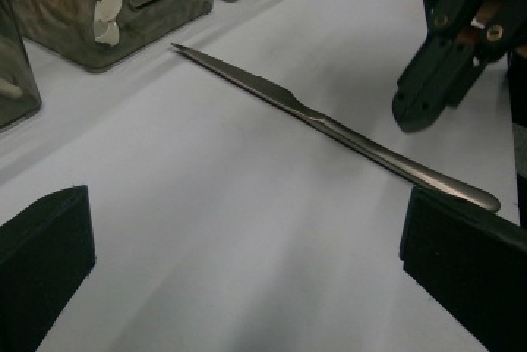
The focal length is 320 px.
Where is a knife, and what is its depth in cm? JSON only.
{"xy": [426, 178], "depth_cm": 18.5}
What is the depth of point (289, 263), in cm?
14.4
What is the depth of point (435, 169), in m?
0.20
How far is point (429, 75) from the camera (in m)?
0.14
